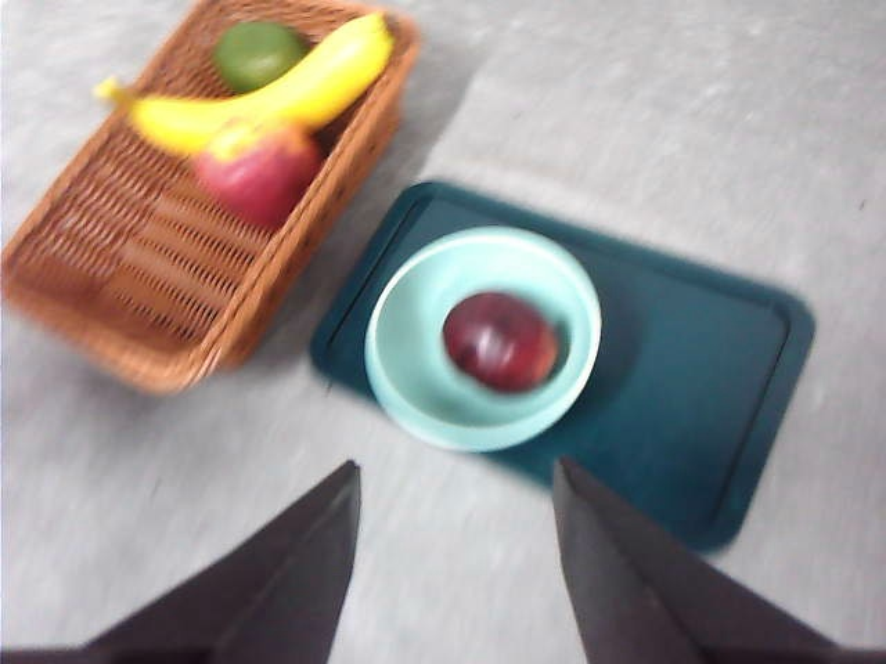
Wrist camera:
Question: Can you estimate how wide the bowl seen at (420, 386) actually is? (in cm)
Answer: 11.8

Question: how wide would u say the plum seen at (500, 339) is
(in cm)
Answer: 6.1

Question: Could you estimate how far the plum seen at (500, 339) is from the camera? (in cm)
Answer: 31.2

